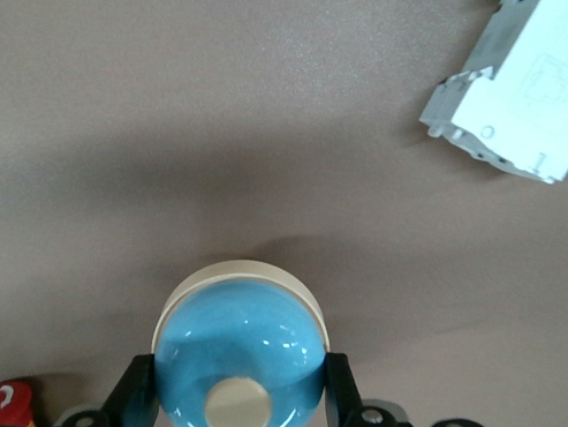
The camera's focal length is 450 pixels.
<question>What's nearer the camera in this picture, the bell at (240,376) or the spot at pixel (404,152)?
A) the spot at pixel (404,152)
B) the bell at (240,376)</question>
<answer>B)</answer>
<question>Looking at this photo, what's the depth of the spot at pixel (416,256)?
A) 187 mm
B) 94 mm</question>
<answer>A)</answer>
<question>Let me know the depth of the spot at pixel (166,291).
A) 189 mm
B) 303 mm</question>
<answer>A)</answer>
